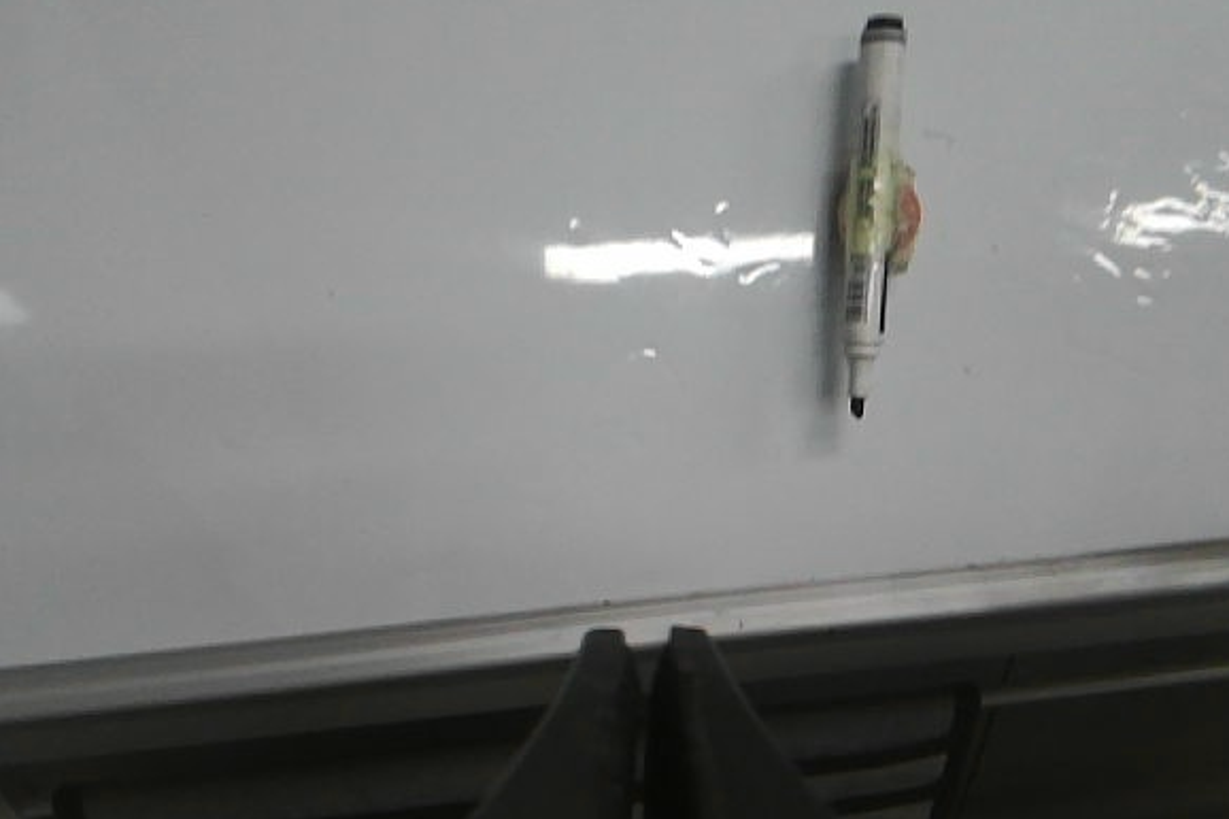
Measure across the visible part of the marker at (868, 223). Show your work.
True span ~ 13.2 cm
Edges: (853, 413), (886, 16)
Span in pixels = sqrt((886 - 853)**2 + (413 - 16)**2) = 398 px
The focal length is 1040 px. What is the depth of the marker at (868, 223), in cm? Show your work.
Distance from the camera = focal length * true span / span in pixels = 1040 * 13.2 / 398 = 34.5 cm
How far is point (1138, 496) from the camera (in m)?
0.404
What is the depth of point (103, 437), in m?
0.348
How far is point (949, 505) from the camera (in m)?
0.394
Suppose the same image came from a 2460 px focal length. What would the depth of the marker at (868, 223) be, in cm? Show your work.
Distance from the camera = focal length * true span / span in pixels = 2460 * 13.2 / 398 = 81.6 cm
